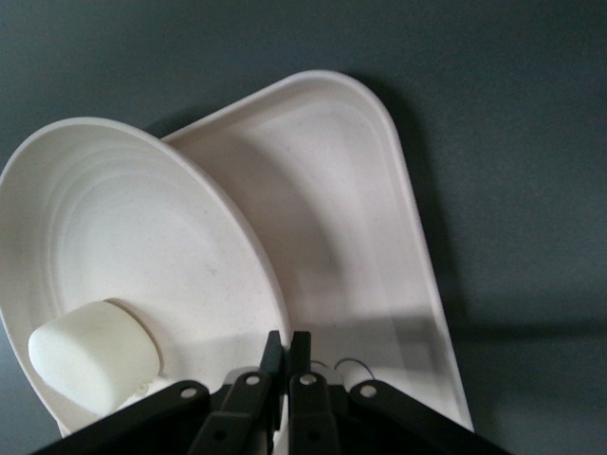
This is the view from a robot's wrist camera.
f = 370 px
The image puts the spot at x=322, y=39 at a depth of 0.15 meters.
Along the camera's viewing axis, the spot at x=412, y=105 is 0.14 meters out.
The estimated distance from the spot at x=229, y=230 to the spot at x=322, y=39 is 0.09 meters.
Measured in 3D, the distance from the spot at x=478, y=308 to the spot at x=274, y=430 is 0.09 meters.
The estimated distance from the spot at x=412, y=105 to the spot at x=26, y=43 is 0.24 meters.
